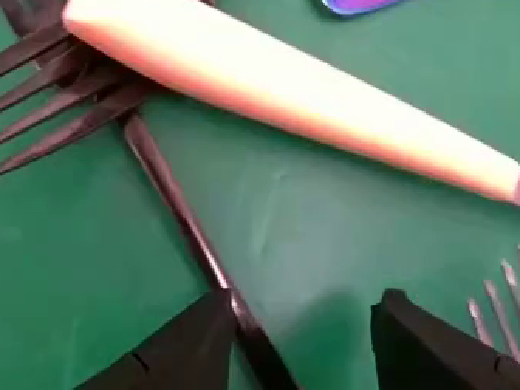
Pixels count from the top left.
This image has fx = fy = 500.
Operator: By how much should the gripper move forward to bring its tips level with the cream-handled fork at pixel <291, 93>, in millimeters?
Robot: 11 millimetres.
Operator: Are the gripper and the cream-handled fork at pixel <291, 93> aligned to within 30 millimetres?
[A] No [B] Yes
Robot: A
